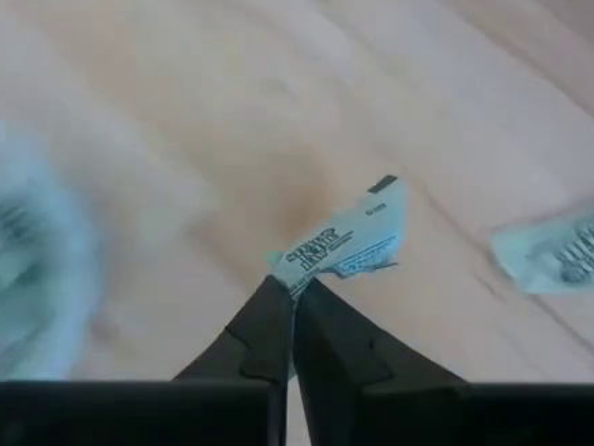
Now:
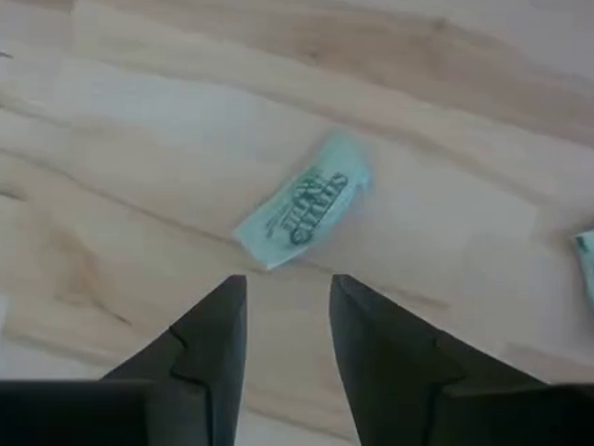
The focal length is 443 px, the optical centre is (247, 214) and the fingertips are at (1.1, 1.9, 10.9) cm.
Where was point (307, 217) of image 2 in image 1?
[591, 258]
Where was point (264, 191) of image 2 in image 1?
[544, 211]
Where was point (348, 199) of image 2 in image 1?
out of view
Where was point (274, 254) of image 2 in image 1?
[536, 279]
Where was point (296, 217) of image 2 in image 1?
[577, 252]
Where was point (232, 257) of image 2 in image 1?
[475, 260]
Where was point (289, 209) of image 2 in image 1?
[570, 241]
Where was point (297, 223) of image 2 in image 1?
[577, 259]
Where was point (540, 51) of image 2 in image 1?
out of view
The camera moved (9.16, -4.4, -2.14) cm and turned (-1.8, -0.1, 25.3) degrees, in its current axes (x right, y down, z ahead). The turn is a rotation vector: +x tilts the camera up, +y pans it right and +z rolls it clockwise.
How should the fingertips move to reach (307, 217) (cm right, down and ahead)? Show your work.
In image 1: (591, 258)
Lens distortion: small
Corrected for the turn = (591, 258) rotated by (1.8, 0.1, -25.3) degrees = (576, 93)
Disparity in x = 576 - 307 = 269 px
Pixels from centre = 576 - 247 = 329 px
Depth = (focal length * move right - pixels from centre * move ahead) / disparity = (443 * 9.16 - 329 * (-2.14)) / 269 = (4057.88 - (-704.06)) / 269 = 4761.94 / 269 = 17.7 cm
Right of the camera = (x - centre x) * depth / focal length = (307 - 247) * 17.7 / 443 = 2.4 cm
Down from the camera = (y - centre y) * depth / focal length = (217 - 214) * 17.7 / 443 = 0.1 cm
From the fingertips = (right, down, depth) - fingertips = (2.4, 0.1, 17.7) - (1.1, 1.9, 10.9) = (1.3, -1.8, 6.8) cm
Between the fingers? no
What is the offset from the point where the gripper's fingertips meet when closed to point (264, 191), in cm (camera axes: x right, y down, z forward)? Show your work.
In image 1: (544, 211)
Lens distortion: small
Corrected for the turn = (544, 211) rotated by (1.8, 0.1, -25.3) degrees = (514, 70)
Disparity in x = 514 - 264 = 250 px
Pixels from centre = 514 - 247 = 267 px
Depth = (focal length * move right - pixels from centre * move ahead) / disparity = (443 * 9.16 - 267 * (-2.14)) / 250 = (4057.88 - (-571.38)) / 250 = 4629.26 / 250 = 18.5 cm
Right of the camera = (x - centre x) * depth / focal length = (264 - 247) * 18.5 / 443 = 0.7 cm
Down from the camera = (y - centre y) * depth / focal length = (191 - 214) * 18.5 / 443 = -1.0 cm
From the fingertips = (right, down, depth) - fingertips = (0.7, -1.0, 18.5) - (1.1, 1.9, 10.9) = (-0.4, -2.9, 7.6) cm
Between the fingers? no
